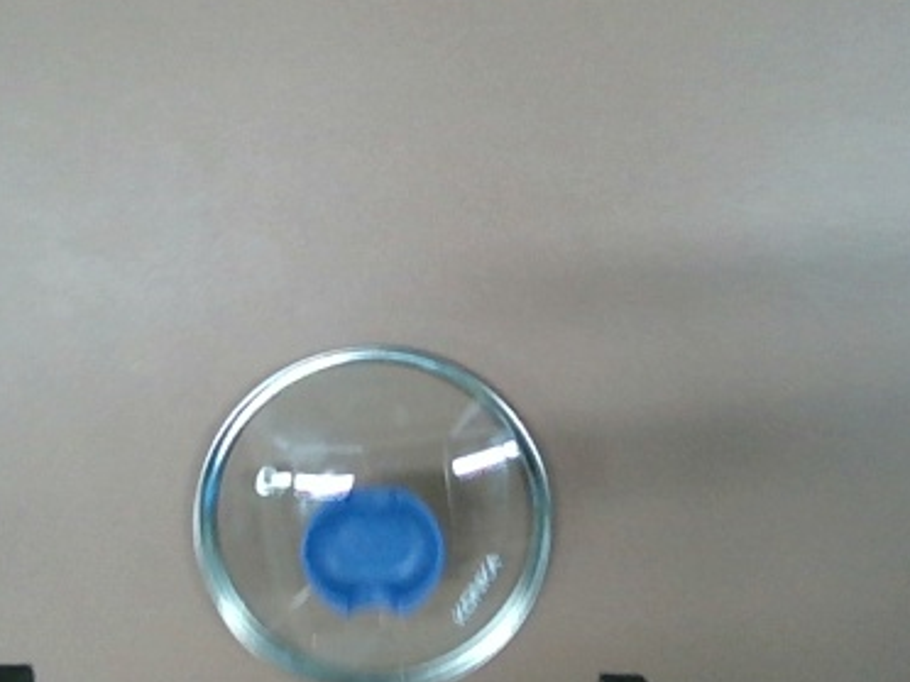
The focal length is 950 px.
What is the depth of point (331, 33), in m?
0.440
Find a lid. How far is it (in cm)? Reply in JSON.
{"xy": [373, 499], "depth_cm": 40.4}
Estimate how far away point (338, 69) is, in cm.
44.1
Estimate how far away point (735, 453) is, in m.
0.453
